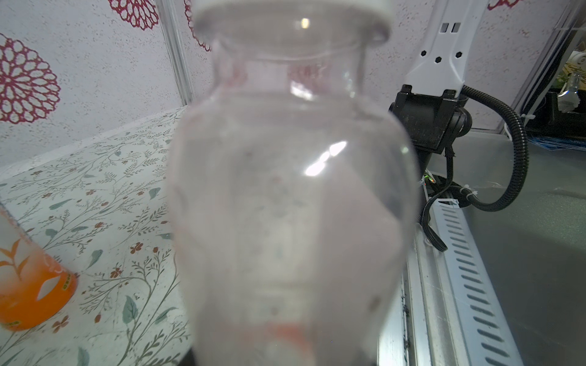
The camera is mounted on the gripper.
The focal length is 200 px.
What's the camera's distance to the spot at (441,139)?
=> 26.4 cm
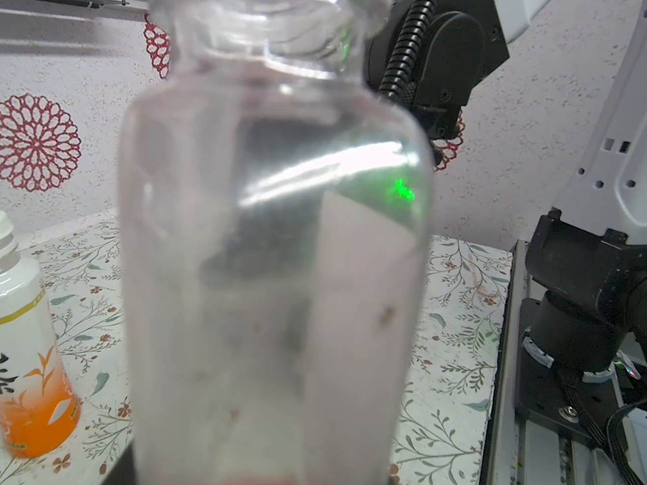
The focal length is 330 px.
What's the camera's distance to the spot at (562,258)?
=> 35.3 cm
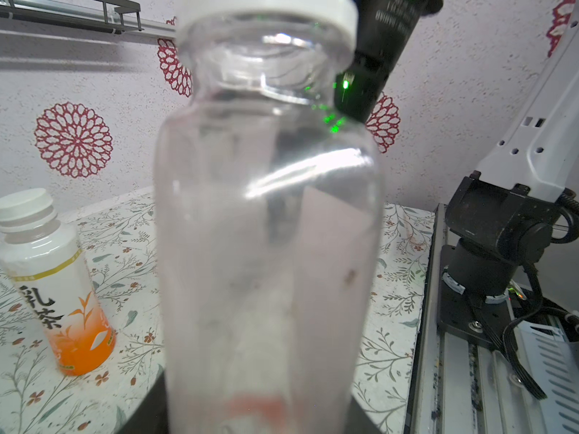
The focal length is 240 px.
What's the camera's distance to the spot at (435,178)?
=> 64.7 cm
